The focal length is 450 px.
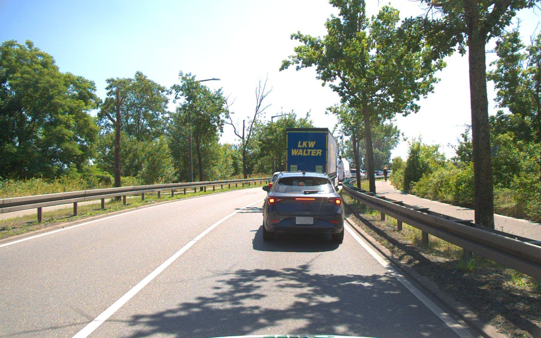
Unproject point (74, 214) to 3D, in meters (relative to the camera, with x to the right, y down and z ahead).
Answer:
(-6.31, 1.46, 14.29)

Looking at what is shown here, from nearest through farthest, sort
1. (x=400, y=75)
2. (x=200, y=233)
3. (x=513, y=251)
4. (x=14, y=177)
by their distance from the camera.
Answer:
(x=513, y=251) < (x=200, y=233) < (x=400, y=75) < (x=14, y=177)

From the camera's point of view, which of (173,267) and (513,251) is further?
(173,267)

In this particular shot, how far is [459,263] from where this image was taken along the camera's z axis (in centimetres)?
642

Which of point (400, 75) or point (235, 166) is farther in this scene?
point (235, 166)

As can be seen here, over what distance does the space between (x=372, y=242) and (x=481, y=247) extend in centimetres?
418

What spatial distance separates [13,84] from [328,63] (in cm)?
2502

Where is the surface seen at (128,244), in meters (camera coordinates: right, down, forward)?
(-2.89, 1.48, 9.01)

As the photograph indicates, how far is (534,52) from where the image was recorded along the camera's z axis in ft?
56.8

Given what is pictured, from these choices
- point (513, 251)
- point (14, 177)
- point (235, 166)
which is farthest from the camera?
point (235, 166)

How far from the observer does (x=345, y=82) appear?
780 inches

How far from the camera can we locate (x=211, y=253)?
27.3ft

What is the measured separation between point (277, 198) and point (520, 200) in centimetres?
755

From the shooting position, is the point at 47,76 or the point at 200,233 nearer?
the point at 200,233

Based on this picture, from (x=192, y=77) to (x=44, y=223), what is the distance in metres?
20.5

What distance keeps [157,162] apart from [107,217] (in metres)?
26.8

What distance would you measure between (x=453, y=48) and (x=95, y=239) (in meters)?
8.14

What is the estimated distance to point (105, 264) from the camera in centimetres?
727

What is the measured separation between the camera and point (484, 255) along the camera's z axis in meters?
5.52

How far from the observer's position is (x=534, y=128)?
55.4ft

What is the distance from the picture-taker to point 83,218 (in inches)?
517

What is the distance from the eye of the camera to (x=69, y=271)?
21.7 ft

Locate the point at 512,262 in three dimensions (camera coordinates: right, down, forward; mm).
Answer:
(2464, 954, 4713)
